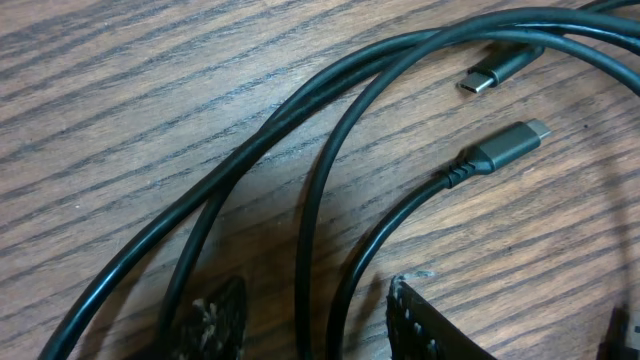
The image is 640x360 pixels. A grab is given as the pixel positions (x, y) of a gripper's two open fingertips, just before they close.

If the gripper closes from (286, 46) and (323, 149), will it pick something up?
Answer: No

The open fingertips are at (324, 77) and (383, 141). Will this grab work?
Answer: Yes

